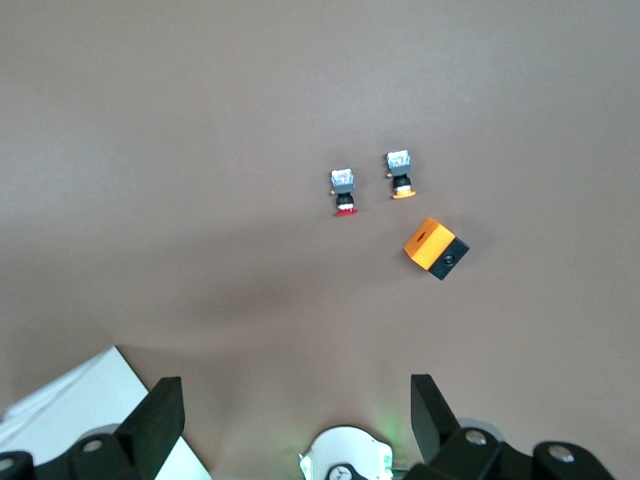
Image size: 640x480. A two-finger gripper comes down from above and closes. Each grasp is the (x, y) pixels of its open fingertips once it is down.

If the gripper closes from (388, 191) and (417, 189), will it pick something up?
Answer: Yes

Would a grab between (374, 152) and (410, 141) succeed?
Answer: No

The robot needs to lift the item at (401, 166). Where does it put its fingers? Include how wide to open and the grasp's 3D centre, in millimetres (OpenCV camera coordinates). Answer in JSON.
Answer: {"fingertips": [[384, 177], [415, 170]], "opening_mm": 53, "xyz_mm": [130, -114, 651]}

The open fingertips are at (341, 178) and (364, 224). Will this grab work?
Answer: No

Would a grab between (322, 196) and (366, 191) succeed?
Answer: Yes

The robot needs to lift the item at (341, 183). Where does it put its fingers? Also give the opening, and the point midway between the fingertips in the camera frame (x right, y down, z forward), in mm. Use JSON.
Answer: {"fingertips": [[328, 193], [359, 190]], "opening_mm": 51, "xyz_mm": [37, -85, 662]}

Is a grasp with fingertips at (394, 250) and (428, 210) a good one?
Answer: No

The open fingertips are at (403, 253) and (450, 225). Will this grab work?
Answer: Yes

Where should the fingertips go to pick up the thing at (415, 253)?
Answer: [[413, 263], [460, 234]]

